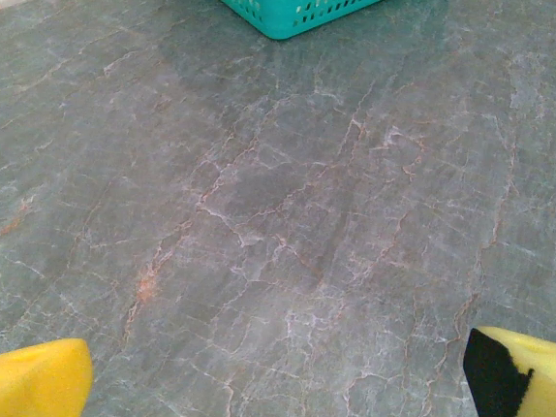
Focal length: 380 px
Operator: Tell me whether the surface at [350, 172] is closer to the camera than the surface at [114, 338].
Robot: No.
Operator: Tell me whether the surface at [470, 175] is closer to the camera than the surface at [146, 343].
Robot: No.
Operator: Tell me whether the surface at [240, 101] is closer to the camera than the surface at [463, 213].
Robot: No.
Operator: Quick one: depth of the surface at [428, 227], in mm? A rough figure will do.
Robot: About 250 mm.
